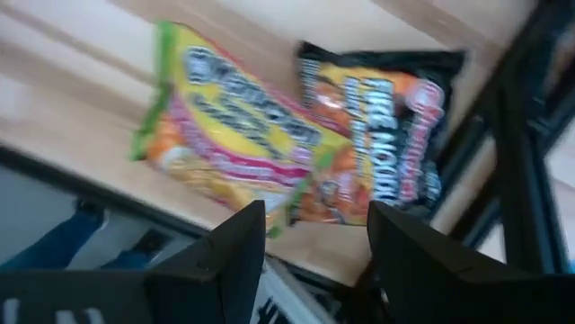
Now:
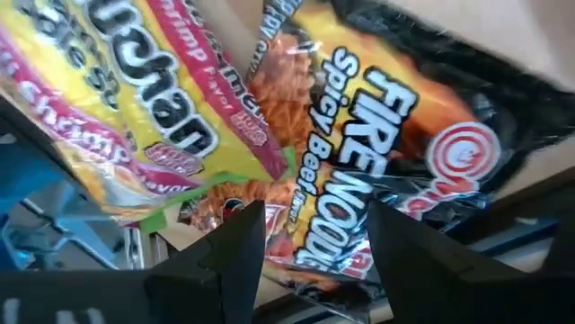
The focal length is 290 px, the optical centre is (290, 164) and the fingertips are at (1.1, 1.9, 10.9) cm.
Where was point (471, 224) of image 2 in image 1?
[452, 138]
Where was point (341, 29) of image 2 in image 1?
[341, 69]
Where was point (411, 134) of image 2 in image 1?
[399, 99]
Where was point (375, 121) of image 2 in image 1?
[379, 101]
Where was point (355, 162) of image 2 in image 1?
[381, 125]
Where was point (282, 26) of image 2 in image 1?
[317, 80]
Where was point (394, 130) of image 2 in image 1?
[391, 101]
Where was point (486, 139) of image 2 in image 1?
[431, 86]
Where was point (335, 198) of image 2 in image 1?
[379, 150]
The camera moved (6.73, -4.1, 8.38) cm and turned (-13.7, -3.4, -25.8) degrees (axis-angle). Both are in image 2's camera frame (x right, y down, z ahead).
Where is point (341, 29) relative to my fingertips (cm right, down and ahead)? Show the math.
Same point in image 1: (341, 69)
Lens distortion: small
Without the rotation = (341, 69) rotated by (13.7, 3.4, 25.8) degrees = (422, 26)
Parallax in x = 422 − 341 = 81 px
Pixels from centre = 422 − 290 = 132 px
Depth = (focal length × move right − pixels from centre × move ahead) / parallax = (290 × 6.73 − 132 × 8.38) / 81 = (1951.7 − 1106.16) / 81 = 845.54 / 81 = 10.4 cm
Right of the camera = (x − centre x) × depth / focal length = (341 − 290) × 10.4 / 290 = 1.8 cm
Down from the camera = (y − centre y) × depth / focal length = (29 − 164) × 10.4 / 290 = -4.8 cm
Offset = (right, down, depth) − fingertips = (1.8, -4.8, 10.4) − (1.1, 1.9, 10.9) = (0.7, -6.7, -0.5) cm
Between the fingers? no
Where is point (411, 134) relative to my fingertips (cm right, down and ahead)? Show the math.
Same point in image 1: (399, 99)
Lens distortion: small
Without the rotation = (399, 99) rotated by (13.7, 3.4, 25.8) degrees = (462, 86)
Parallax in x = 462 − 411 = 51 px
Pixels from centre = 462 − 290 = 172 px
Depth = (focal length × move right − pixels from centre × move ahead) / parallax = (290 × 6.73 − 172 × 8.38) / 51 = (1951.7 − 1441.36) / 51 = 510.34 / 51 = 10.0 cm
Right of the camera = (x − centre x) × depth / focal length = (411 − 290) × 10.0 / 290 = 4.2 cm
Down from the camera = (y − centre y) × depth / focal length = (134 − 164) × 10.0 / 290 = -1.0 cm
Offset = (right, down, depth) − fingertips = (4.2, -1.0, 10.0) − (1.1, 1.9, 10.9) = (3.1, -2.9, -0.9) cm
Between the fingers? no
